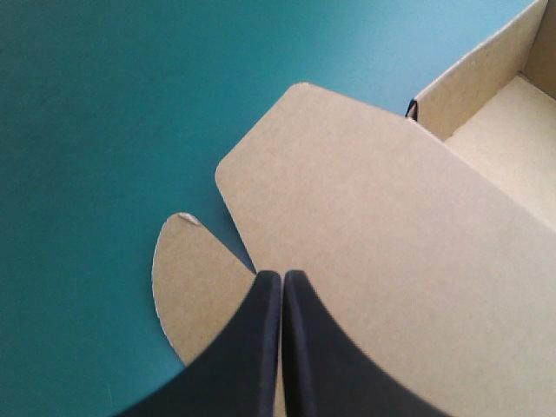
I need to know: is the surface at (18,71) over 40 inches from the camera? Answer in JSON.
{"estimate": false}
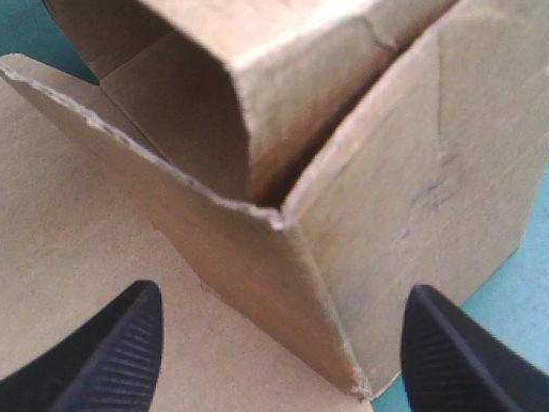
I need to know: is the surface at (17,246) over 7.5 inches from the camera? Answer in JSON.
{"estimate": true}
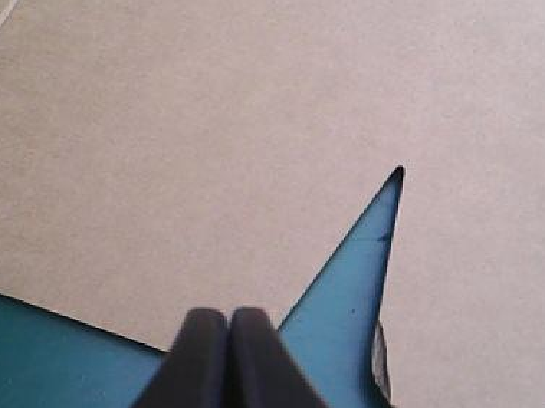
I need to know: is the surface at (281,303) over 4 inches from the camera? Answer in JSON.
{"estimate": true}
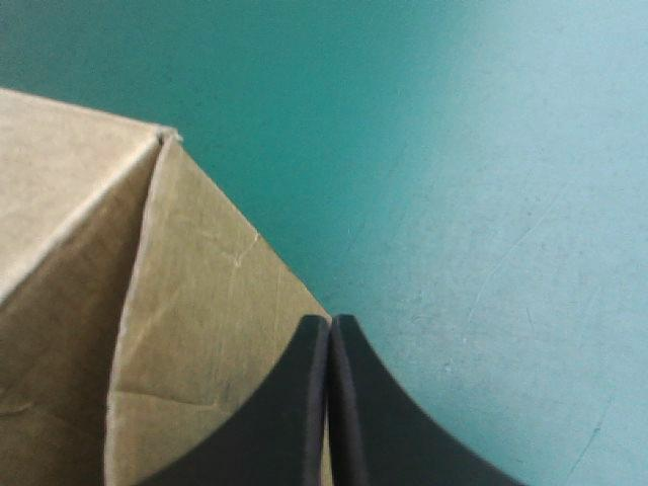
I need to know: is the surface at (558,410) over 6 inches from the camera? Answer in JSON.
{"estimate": true}
